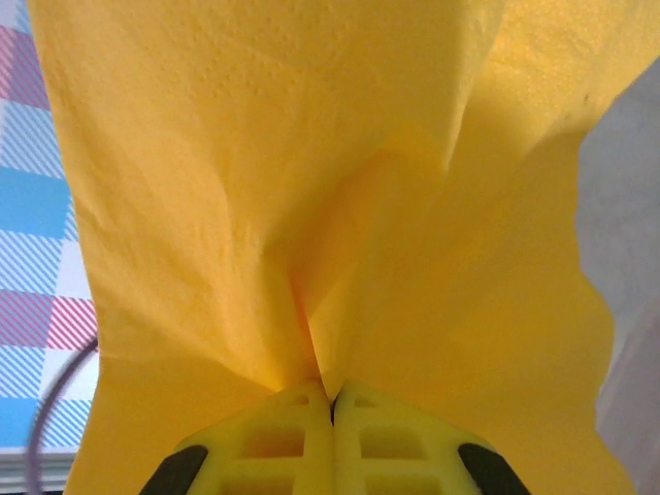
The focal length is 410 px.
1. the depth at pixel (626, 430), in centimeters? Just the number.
41.5
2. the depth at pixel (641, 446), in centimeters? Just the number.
40.1
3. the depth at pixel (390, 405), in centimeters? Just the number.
7.6
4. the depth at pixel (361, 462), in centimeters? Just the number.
5.9
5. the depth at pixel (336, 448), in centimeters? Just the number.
6.4
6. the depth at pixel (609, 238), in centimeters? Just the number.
46.6
